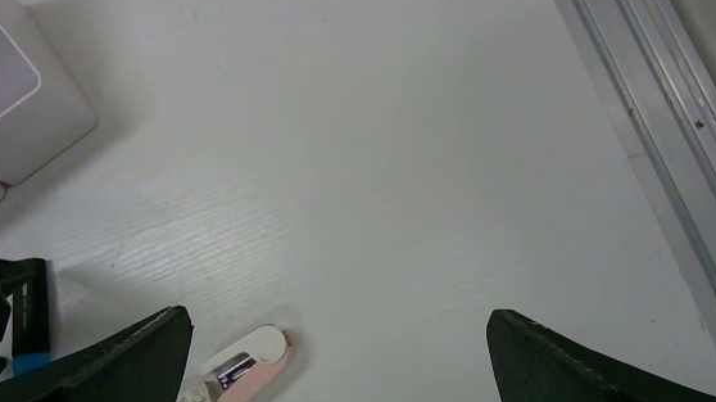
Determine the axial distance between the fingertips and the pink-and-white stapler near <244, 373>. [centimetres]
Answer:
About 7.8 cm
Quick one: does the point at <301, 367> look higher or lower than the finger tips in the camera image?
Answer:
Lower
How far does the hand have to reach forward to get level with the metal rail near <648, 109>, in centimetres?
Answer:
About 24.8 cm
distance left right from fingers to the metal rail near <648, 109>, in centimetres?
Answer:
23.6 cm to the right
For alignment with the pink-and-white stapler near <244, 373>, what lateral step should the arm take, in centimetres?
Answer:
6.2 cm to the left
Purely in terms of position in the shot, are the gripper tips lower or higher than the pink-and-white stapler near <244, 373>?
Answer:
Higher
